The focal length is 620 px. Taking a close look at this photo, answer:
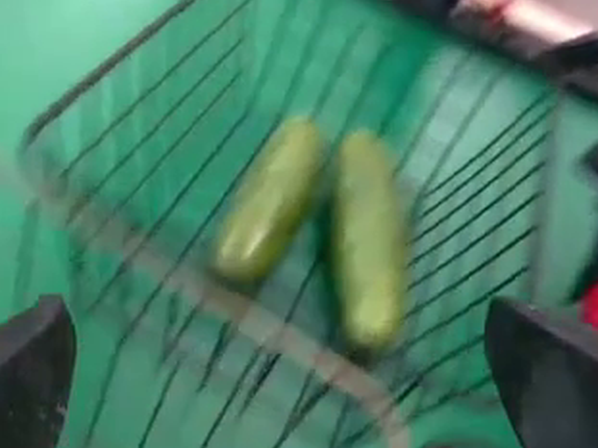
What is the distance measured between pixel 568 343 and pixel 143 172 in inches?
14.16

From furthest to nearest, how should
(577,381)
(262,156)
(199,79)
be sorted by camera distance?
(199,79) → (262,156) → (577,381)

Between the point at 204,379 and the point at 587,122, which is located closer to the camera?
the point at 204,379

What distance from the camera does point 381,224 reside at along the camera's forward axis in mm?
397

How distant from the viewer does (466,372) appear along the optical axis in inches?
15.37

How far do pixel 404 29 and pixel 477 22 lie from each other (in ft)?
0.32

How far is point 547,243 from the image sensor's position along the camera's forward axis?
1.632ft

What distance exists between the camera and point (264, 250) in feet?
1.20

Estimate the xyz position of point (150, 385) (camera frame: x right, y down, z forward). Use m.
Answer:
(-0.079, 0.085, 0.323)

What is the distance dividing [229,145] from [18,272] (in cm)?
18.5

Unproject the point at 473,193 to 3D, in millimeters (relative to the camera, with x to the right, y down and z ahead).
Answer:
(136, -25, 510)

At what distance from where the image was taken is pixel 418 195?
0.49 meters

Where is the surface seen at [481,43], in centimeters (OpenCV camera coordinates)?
(19.1, -19.2, 68.2)

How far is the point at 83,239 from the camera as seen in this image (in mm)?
367

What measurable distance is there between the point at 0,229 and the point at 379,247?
227 millimetres

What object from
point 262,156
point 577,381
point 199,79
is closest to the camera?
point 577,381

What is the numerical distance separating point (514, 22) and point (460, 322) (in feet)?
1.41

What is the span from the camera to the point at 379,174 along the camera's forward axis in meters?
0.42

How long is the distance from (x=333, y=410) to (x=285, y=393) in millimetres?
28

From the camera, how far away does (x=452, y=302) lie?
42.5 cm

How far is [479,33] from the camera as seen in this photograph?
0.69 m

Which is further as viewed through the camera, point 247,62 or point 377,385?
point 247,62
